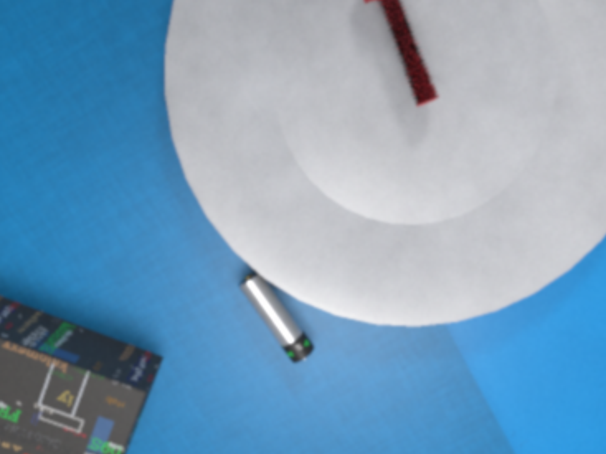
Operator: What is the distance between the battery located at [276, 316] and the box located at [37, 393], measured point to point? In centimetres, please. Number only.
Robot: 11.8
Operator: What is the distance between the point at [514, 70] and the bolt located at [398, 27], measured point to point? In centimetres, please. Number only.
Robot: 6.1
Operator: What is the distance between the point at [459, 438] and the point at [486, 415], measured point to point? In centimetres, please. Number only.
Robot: 1.9
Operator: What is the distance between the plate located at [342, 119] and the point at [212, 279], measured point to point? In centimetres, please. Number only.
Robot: 10.5
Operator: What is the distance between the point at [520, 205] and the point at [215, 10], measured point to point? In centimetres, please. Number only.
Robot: 17.2
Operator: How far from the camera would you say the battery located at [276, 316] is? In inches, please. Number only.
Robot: 13.7
